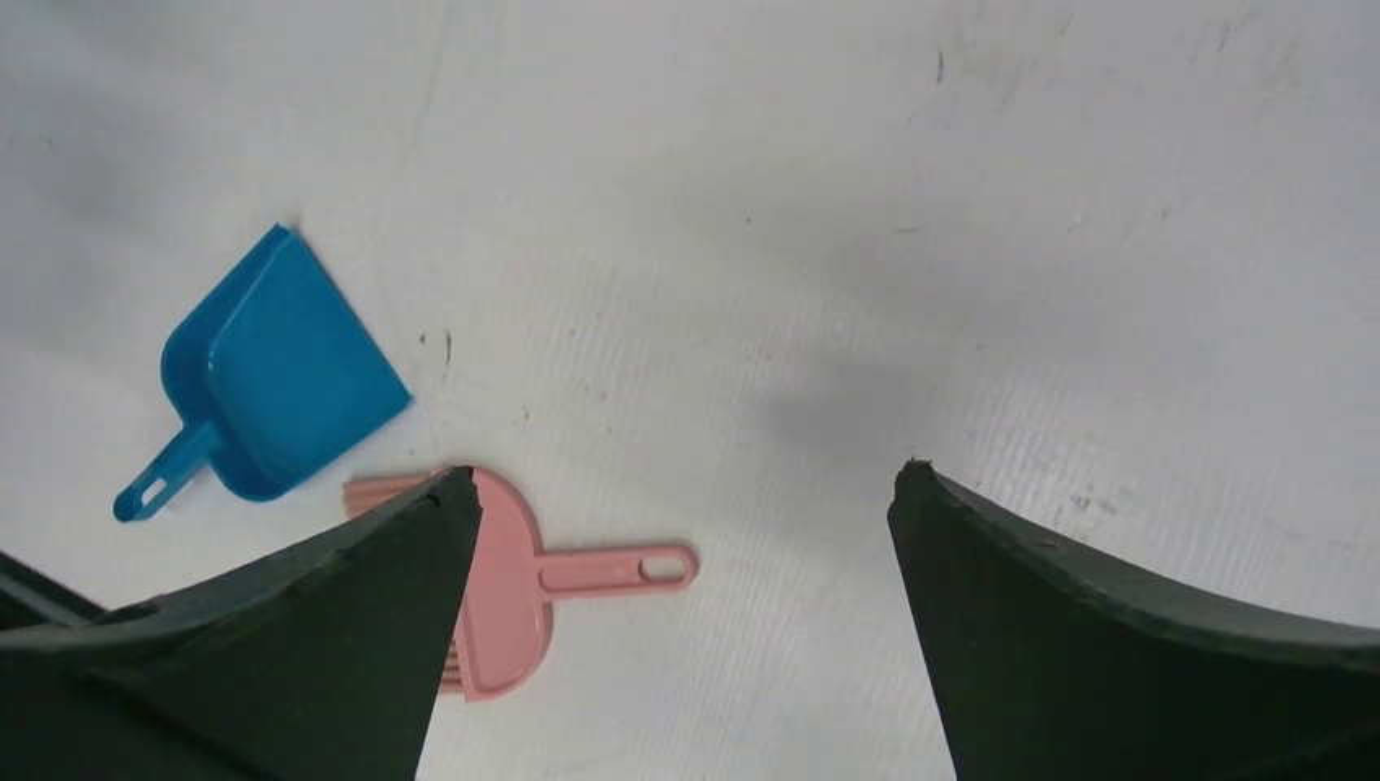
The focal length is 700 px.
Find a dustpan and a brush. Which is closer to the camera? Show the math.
Dustpan: at (277, 375), depth ≈ 39.5 cm
Brush: at (521, 576), depth ≈ 35.2 cm
Compare the depths: 35.2 < 39.5
Closer to the camera: brush
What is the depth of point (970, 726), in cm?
10.7
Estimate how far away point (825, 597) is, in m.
0.310
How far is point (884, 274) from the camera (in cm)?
29.9
